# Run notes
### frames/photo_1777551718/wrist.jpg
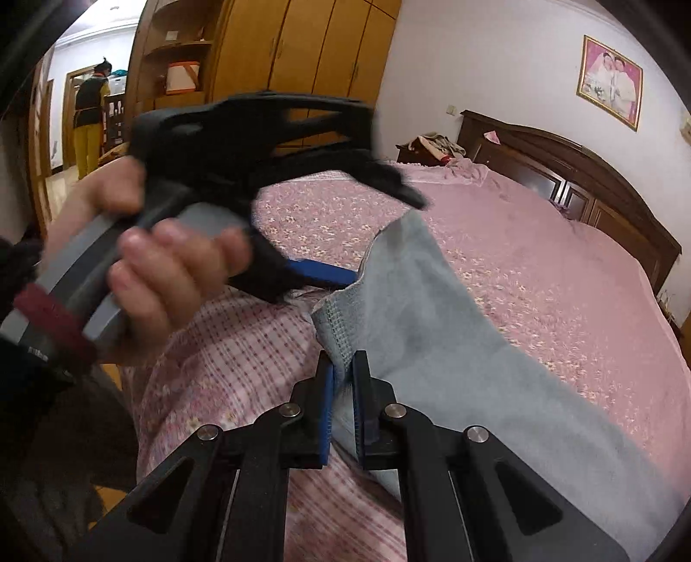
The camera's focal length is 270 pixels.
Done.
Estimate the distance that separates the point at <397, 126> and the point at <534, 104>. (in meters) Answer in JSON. {"value_m": 1.18}
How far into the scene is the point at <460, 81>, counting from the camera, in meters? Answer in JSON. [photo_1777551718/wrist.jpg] {"value_m": 1.47}
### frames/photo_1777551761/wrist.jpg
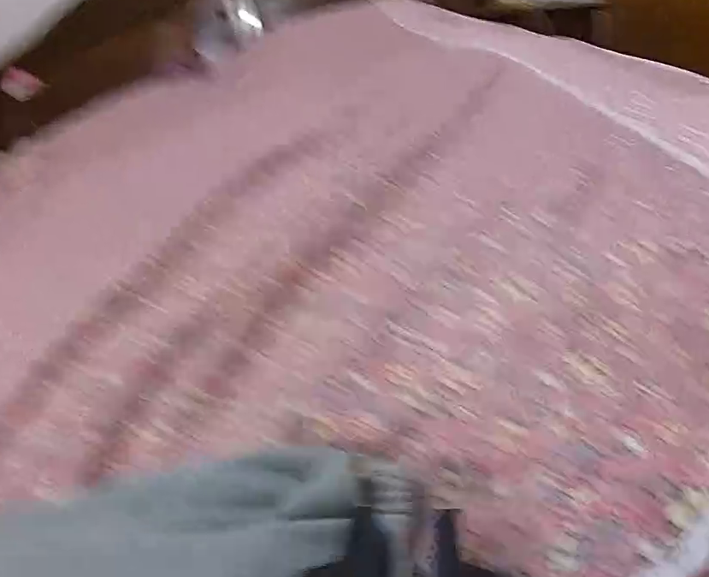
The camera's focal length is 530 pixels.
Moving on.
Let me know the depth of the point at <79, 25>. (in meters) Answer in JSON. {"value_m": 1.61}
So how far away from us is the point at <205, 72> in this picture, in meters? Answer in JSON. {"value_m": 1.60}
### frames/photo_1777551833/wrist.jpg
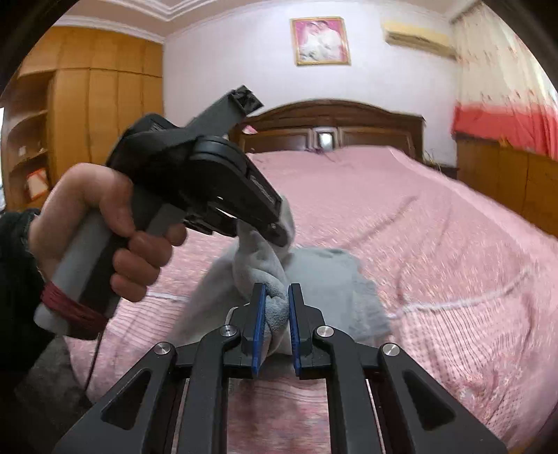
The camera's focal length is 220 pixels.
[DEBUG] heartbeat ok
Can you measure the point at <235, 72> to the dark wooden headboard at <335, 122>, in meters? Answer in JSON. {"value_m": 1.21}
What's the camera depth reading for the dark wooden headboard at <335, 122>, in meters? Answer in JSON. {"value_m": 1.81}
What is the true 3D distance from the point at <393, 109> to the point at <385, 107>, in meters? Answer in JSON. {"value_m": 0.08}
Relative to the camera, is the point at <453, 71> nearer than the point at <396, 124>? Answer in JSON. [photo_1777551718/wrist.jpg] {"value": true}
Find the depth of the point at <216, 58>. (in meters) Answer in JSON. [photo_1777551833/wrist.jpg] {"value_m": 1.78}
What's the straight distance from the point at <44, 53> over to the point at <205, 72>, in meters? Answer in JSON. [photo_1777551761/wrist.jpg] {"value_m": 0.71}
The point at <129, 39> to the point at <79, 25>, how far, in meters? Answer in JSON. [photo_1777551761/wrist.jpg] {"value_m": 0.23}
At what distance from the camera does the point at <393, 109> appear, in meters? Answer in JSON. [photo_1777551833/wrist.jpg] {"value_m": 1.68}
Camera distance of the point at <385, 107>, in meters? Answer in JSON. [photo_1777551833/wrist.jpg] {"value_m": 1.69}
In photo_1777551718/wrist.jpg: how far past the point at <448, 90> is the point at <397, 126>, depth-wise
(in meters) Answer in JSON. {"value_m": 0.39}
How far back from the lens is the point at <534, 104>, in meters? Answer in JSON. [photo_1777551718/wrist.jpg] {"value_m": 1.19}
